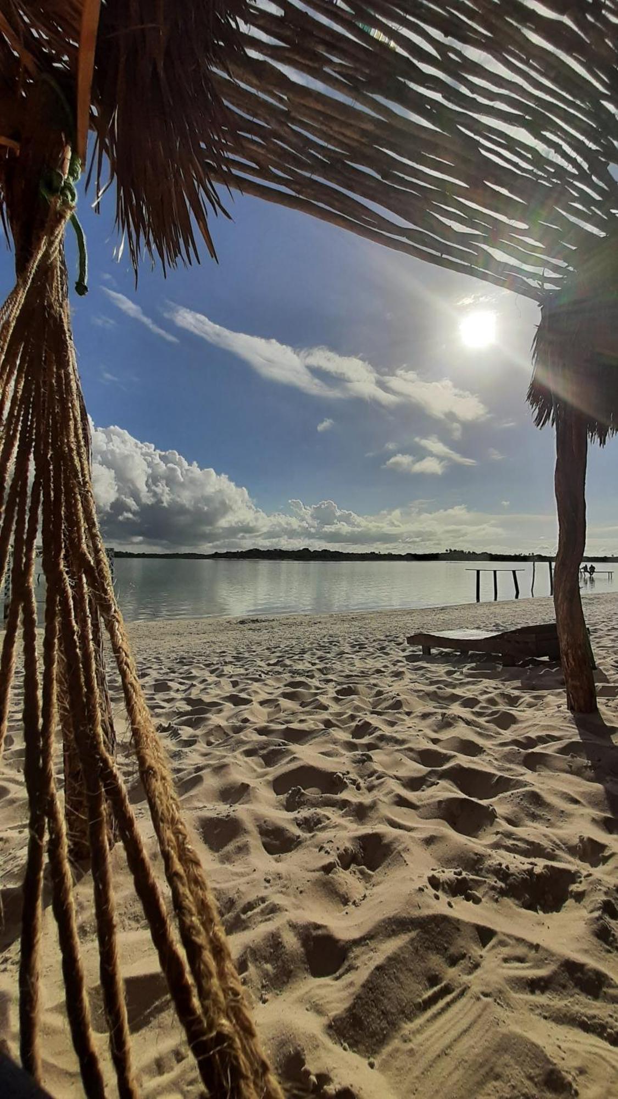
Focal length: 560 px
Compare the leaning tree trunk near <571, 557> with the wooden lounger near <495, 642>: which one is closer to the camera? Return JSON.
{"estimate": "leaning tree trunk"}
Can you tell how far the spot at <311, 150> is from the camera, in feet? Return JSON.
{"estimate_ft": 7.3}
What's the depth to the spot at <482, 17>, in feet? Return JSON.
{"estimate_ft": 6.6}
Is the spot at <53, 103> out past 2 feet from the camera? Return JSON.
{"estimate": true}
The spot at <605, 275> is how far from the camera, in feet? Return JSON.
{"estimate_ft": 8.9}
